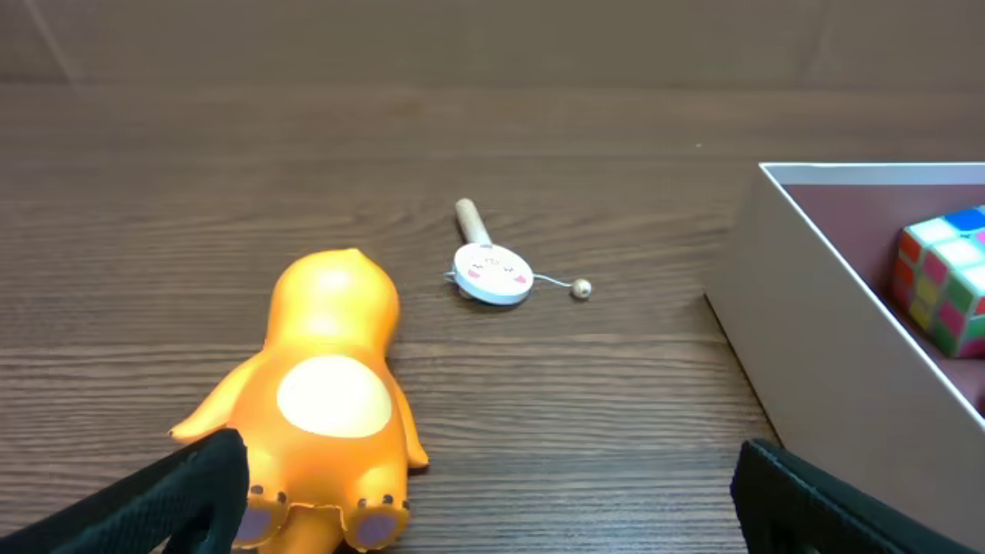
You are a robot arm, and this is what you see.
**Question:** To tow the orange toy further from the centre of the photo, which side of it should the rope be tied to, right or left?
**Answer:** left

**Question:** On the horizontal interval spanning the centers of the small pastel puzzle cube at 939,271 and the wooden handle, which end, right or left, is the wooden handle at?
**Answer:** left

**Question:** With only the camera's flash lighting them and equally reflective surfaces, which should I tell someone will look brighter, the orange toy or the wooden handle?
**Answer:** the orange toy

**Question:** If you read the image row by row starting at the top edge, which of the orange toy or the small pastel puzzle cube at 939,271 comes up first?
**Answer:** the small pastel puzzle cube

**Question:** Suppose the photo is turned upside down. Does the small pastel puzzle cube at 939,271 end up nearer the top than the orange toy?
**Answer:** no

**Question:** To narrow the gap between the orange toy and the small pastel puzzle cube at 939,271 by nudging only the small pastel puzzle cube at 939,271, which side of the small pastel puzzle cube at 939,271 do you touch, right or left, in the camera's view?
**Answer:** right

